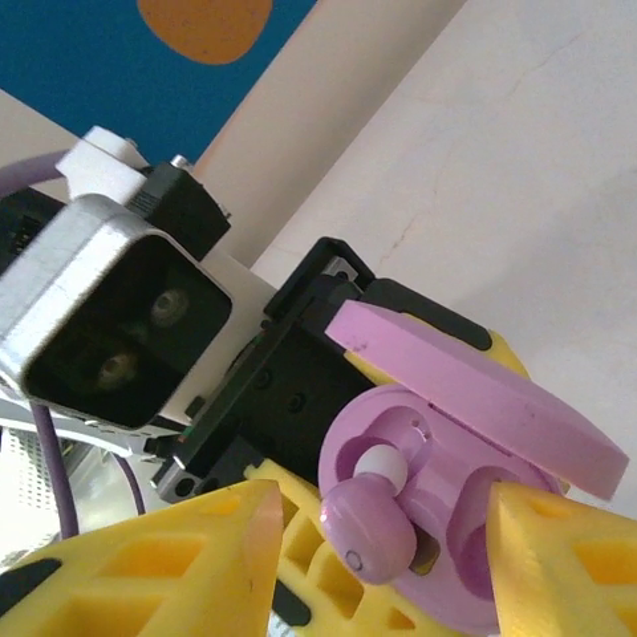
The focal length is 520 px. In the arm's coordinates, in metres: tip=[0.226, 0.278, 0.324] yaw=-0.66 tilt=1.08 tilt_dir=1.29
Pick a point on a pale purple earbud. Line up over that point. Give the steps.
Pale purple earbud: at (366, 524)
Spot straight below the gripper: (406, 510)
Error right in the picture: about -0.006 m
Error up in the picture: about -0.004 m
Picture right, in the arm's axes = (cos(yaw), sin(yaw)) = (cos(-0.66), sin(-0.66)) = (0.790, -0.613)
Picture up, in the arm's axes = (-sin(yaw), cos(yaw)) = (0.613, 0.790)
Move = error right * picture right + error up * picture up = -0.006 * (0.790, -0.613) + (-0.004) * (0.613, 0.790) = (-0.007, 0.001) m
Target = tip + move = (0.226, 0.278) + (-0.007, 0.001) = (0.219, 0.279) m
Distance to move = sqrt((-0.007)^2 + 0.001^2) = 0.007 m
Lined up to begin with (within 0.02 m)? 0.007 < 0.02, so yes
